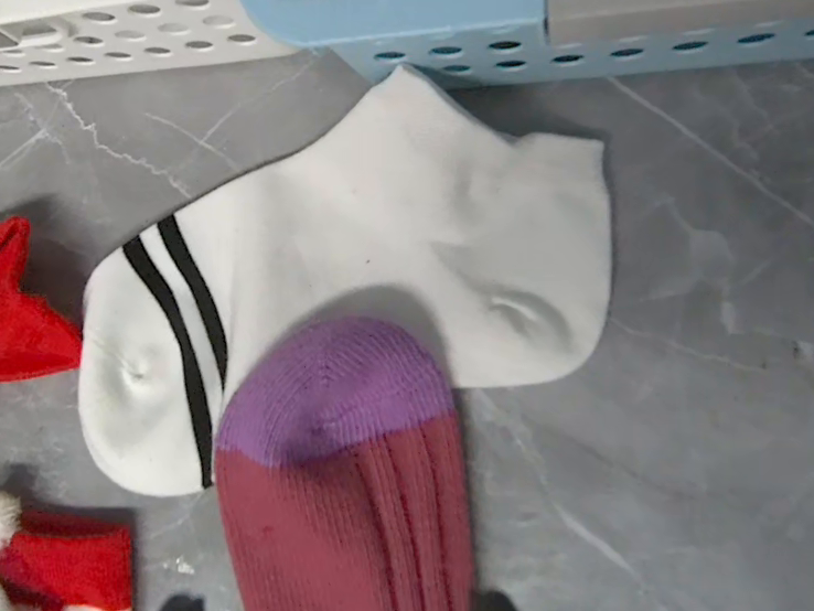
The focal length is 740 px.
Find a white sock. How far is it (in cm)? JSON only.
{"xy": [424, 222], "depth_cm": 22.1}
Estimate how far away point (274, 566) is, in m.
0.214
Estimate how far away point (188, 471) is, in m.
0.235
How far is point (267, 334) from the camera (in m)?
0.232
